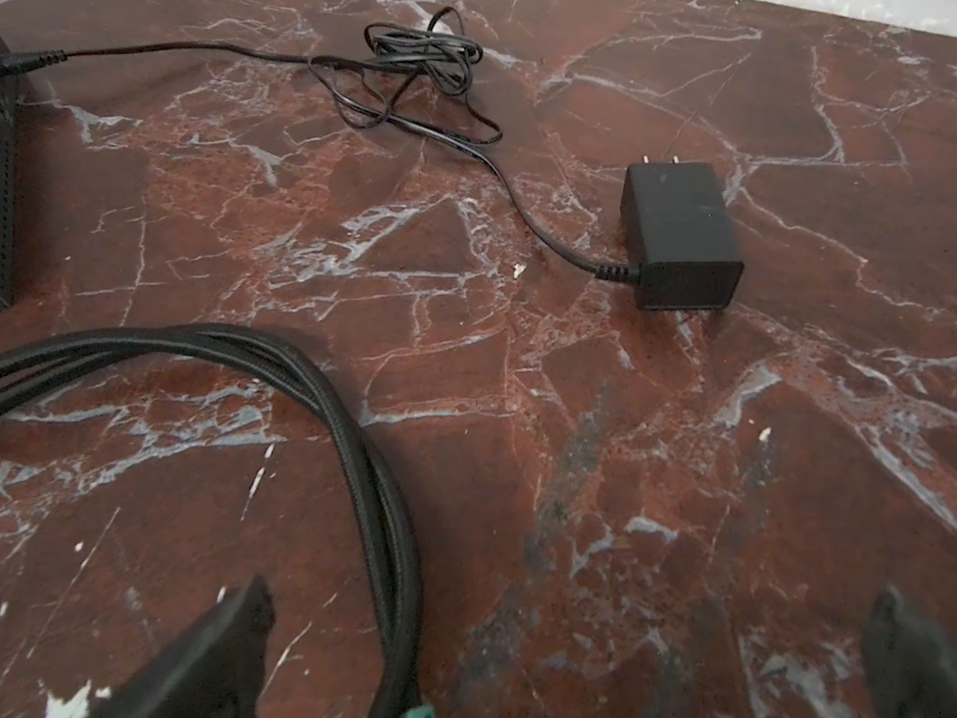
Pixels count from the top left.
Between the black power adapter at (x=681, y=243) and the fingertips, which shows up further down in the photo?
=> the fingertips
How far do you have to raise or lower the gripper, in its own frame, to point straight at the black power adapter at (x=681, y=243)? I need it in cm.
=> up 0.3 cm
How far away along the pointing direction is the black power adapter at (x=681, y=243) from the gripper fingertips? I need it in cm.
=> about 12.8 cm
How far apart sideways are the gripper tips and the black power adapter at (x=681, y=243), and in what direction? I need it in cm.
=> right 4.5 cm
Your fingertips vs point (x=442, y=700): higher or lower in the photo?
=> higher
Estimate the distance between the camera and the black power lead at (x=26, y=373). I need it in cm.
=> about 19.0 cm
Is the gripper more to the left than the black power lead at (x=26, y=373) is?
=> no
